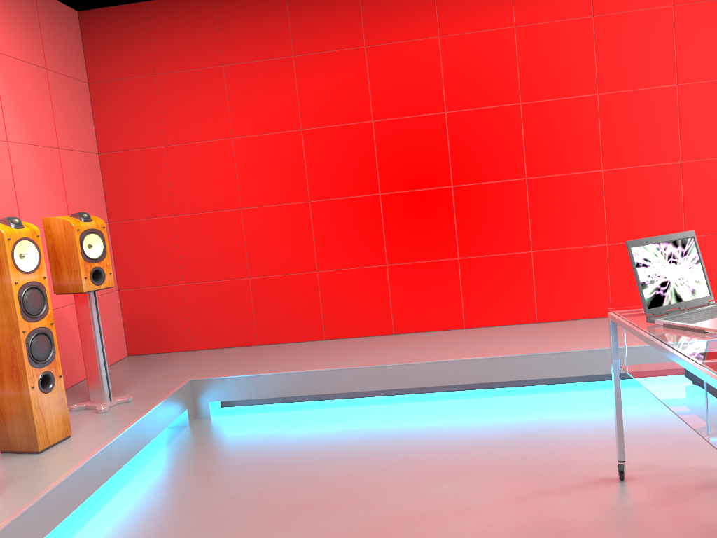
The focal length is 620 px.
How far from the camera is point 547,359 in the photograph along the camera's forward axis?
3535 millimetres

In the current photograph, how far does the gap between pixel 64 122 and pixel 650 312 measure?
3701mm

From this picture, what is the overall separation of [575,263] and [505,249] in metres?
0.48

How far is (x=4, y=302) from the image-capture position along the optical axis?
106 inches

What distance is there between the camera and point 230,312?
178 inches

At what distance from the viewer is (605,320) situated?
418 centimetres

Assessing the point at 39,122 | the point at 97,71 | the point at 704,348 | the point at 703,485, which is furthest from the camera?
the point at 97,71

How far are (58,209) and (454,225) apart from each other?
102 inches

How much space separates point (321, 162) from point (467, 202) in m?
1.05

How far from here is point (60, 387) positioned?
2.89m

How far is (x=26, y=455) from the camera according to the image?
2745 mm

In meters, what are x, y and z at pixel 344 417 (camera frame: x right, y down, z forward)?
(-0.08, 0.85, 3.54)

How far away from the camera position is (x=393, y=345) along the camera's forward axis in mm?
4092

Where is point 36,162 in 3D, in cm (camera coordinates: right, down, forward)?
(-195, -65, 375)

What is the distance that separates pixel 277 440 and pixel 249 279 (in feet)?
4.90

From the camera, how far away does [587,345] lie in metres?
3.60

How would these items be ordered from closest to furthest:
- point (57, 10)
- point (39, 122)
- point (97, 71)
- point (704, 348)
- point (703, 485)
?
point (704, 348)
point (703, 485)
point (39, 122)
point (57, 10)
point (97, 71)

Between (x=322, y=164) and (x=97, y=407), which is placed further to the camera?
(x=322, y=164)

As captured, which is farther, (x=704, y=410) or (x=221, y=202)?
(x=221, y=202)

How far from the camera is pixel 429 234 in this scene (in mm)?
4317

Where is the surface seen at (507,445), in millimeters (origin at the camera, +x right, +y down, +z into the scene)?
(700, 832, 2921)

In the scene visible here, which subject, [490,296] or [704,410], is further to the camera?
[490,296]

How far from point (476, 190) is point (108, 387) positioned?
2.62 m
